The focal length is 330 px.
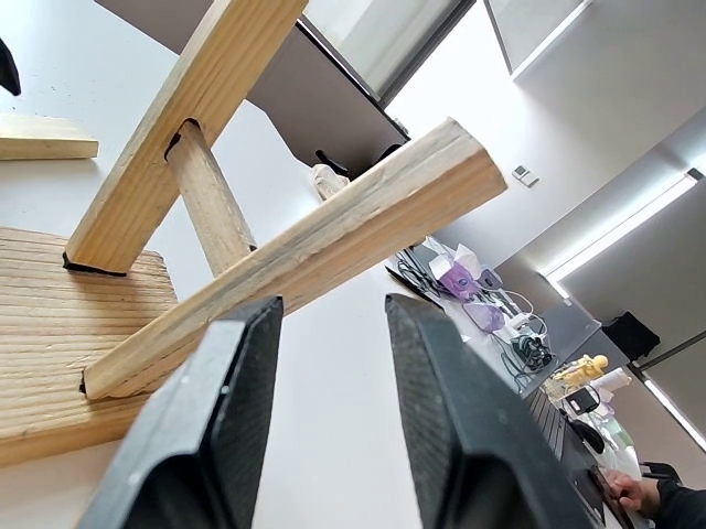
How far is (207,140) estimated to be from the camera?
0.20 metres

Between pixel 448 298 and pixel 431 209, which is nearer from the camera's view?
pixel 431 209

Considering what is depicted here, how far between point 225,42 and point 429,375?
0.666 feet

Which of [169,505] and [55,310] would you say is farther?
[55,310]

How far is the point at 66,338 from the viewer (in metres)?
0.18

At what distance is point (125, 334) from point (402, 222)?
0.611 feet

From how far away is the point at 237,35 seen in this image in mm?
181

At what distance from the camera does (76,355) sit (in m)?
0.18

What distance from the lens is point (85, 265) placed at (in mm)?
210

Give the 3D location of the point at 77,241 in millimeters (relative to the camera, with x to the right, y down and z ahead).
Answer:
(-162, -25, 203)

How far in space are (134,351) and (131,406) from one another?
4.6 centimetres

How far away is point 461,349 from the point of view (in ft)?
0.23

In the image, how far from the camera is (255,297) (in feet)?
0.41

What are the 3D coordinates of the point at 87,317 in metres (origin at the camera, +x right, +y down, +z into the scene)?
(-0.149, 0.020, 0.194)

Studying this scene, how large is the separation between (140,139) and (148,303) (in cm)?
10.4

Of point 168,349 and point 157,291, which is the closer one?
point 168,349

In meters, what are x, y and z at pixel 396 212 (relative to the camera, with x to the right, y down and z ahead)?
(0.016, -0.022, 0.104)

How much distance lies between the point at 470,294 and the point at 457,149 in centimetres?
91.3

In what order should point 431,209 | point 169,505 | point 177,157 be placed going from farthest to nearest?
point 177,157 → point 431,209 → point 169,505

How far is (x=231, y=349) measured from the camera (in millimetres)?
72

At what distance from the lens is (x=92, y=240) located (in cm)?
20.4

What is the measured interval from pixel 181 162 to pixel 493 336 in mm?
949

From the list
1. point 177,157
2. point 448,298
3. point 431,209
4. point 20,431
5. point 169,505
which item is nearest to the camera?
point 169,505
